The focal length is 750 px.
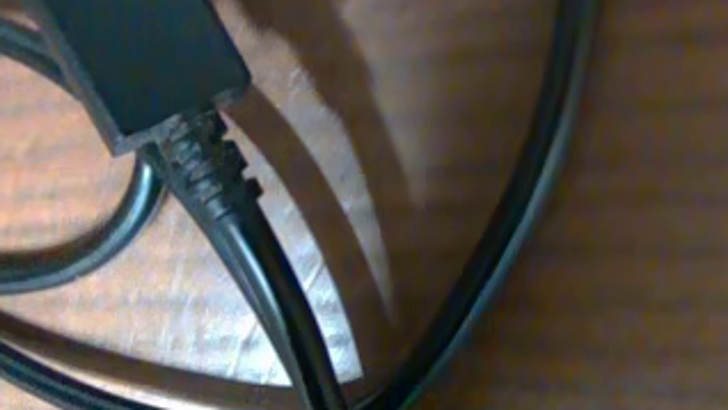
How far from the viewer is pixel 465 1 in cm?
8.3

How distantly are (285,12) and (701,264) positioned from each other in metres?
0.054

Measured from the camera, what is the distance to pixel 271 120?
9.1 cm

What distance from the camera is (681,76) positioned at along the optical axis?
0.078 meters

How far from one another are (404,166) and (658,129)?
28 mm

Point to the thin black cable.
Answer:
[273, 296]

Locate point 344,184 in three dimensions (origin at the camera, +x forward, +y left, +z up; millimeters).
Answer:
(90, 2, 2)

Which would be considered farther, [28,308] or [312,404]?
[28,308]

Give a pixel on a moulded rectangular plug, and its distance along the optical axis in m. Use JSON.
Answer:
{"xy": [113, 21], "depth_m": 0.071}

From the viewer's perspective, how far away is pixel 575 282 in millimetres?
84

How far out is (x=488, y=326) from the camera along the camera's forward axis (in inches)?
3.44

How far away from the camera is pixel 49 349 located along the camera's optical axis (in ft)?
0.347

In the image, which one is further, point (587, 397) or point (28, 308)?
point (28, 308)

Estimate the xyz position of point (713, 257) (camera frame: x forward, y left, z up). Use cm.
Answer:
(8.0, -3.7, -0.6)

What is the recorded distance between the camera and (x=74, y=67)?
71 millimetres

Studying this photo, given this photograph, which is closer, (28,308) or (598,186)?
(598,186)

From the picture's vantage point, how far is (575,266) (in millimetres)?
84

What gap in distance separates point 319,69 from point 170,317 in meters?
0.039

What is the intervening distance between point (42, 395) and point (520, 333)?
6.9 centimetres
